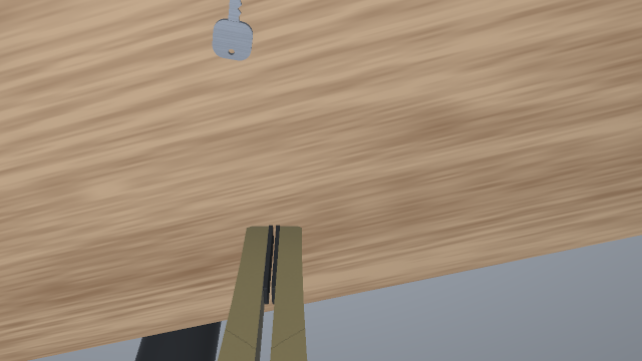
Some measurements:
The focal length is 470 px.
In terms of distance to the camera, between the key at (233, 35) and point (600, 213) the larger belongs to point (600, 213).
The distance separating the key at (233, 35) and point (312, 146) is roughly 0.097 m.
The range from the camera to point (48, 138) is 0.330 m.
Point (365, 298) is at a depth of 1.688 m.
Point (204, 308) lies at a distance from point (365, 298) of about 1.312 m.
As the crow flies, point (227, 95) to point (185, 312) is 0.231 m.
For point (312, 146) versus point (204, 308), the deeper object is point (204, 308).
